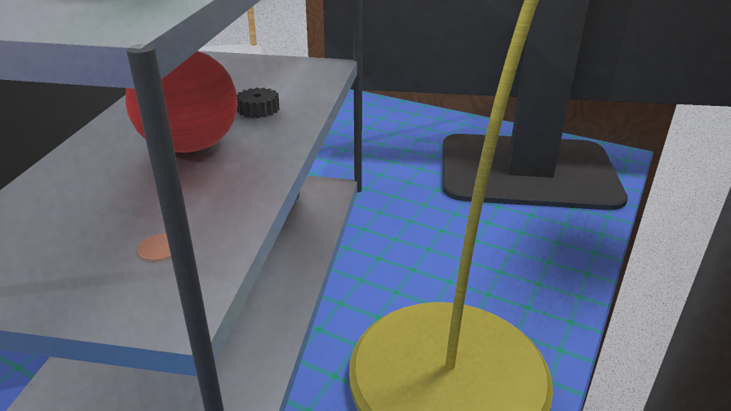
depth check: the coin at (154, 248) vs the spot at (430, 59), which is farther the spot at (430, 59)
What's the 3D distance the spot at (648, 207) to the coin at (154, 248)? around 2.413 m
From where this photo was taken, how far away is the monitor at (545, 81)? around 0.679 m
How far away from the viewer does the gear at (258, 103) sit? around 0.511 m
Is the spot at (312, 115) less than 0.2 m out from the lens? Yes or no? no
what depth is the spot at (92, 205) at around 0.399 m
